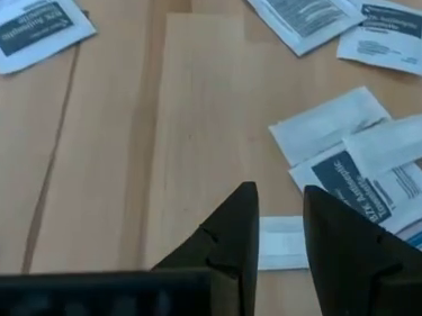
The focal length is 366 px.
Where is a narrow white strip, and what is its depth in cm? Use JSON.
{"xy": [277, 243], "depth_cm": 15.2}
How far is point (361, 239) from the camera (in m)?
0.071
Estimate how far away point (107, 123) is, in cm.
17.1
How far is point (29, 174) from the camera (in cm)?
15.7
